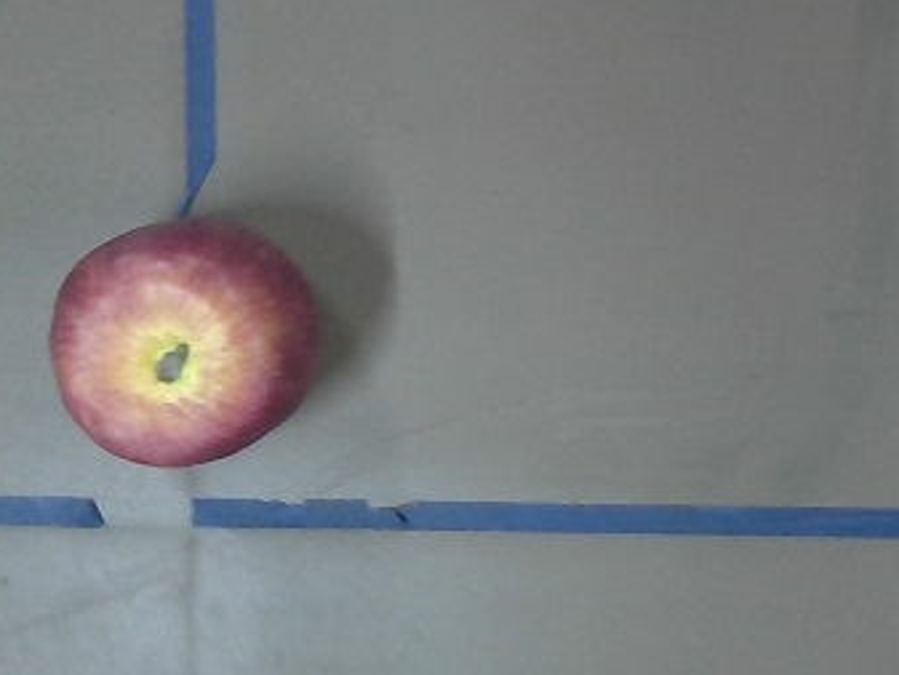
Along the viewing direction, how far away is the red apple at (185,324), in inches? 14.0
The red apple at (185,324) — how wide is it in reality, in inches? 3.0
